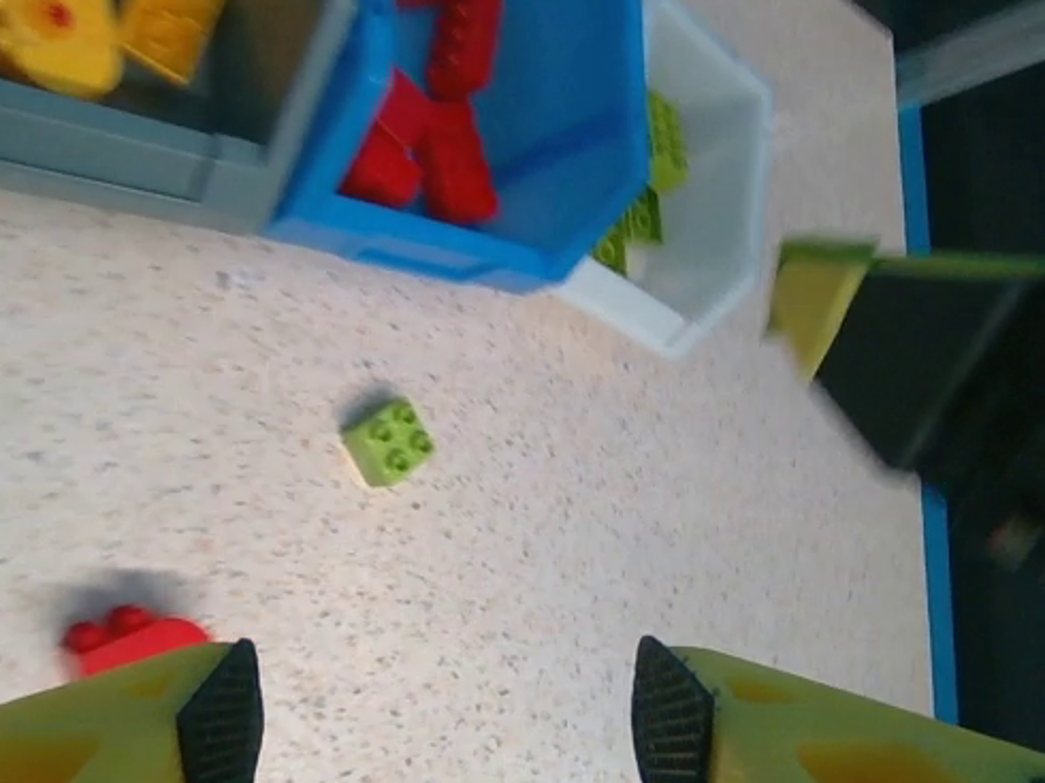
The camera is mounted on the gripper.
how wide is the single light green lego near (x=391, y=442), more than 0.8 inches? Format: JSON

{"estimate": true}

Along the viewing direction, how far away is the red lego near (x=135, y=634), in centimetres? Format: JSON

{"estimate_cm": 29.8}

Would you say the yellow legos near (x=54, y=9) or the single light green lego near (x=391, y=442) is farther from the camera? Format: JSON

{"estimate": "single light green lego"}

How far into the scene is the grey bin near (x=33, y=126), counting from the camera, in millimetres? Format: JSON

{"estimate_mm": 276}

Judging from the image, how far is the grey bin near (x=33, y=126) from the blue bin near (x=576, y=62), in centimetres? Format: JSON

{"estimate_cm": 25.6}

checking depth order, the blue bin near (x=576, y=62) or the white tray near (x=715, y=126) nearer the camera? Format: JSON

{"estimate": "blue bin"}

